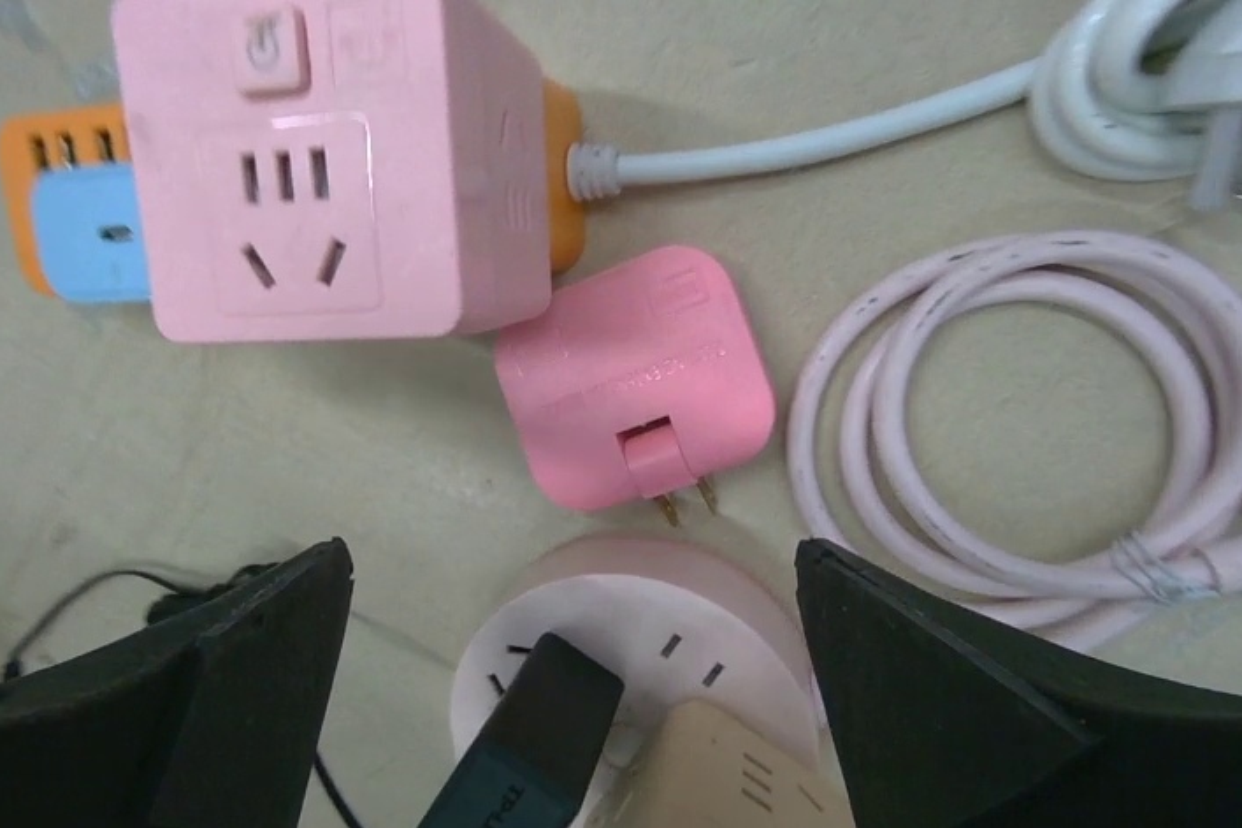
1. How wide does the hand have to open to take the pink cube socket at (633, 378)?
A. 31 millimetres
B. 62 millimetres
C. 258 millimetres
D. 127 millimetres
B
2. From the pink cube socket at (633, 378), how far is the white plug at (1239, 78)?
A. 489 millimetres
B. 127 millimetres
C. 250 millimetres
B
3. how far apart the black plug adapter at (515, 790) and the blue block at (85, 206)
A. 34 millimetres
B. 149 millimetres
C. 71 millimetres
B
